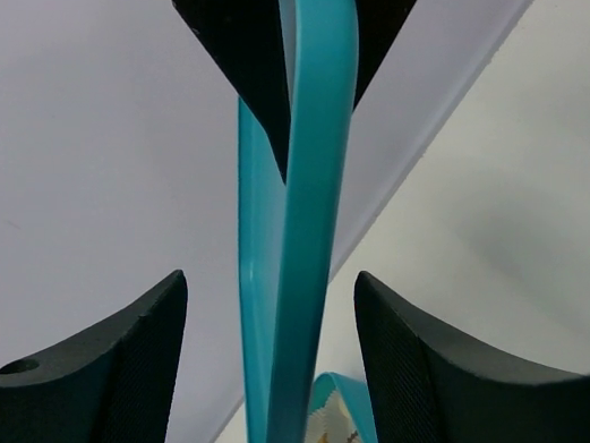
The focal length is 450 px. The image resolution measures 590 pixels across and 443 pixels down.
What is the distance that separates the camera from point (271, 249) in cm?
23.0

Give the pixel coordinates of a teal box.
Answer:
[365,403]

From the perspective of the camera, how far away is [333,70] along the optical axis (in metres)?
0.087

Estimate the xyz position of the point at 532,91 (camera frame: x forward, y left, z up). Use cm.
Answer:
(45.4, -23.9, 13.1)

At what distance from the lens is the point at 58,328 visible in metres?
0.558

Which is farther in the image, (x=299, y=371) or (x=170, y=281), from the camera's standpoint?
(x=170, y=281)

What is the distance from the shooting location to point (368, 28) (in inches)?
4.48

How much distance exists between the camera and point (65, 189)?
19.29 inches

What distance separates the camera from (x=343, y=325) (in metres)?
0.543

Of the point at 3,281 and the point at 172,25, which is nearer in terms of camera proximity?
the point at 172,25

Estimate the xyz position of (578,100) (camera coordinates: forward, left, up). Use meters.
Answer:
(0.407, -0.255, 0.109)

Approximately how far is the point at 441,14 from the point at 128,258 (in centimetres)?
47.3

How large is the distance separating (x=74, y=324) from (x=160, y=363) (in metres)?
0.527

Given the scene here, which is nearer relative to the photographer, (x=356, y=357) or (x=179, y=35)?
(x=179, y=35)

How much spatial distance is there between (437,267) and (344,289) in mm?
144

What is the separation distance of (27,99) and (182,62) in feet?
0.531

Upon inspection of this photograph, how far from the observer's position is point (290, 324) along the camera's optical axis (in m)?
0.103

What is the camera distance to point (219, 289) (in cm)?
59.8
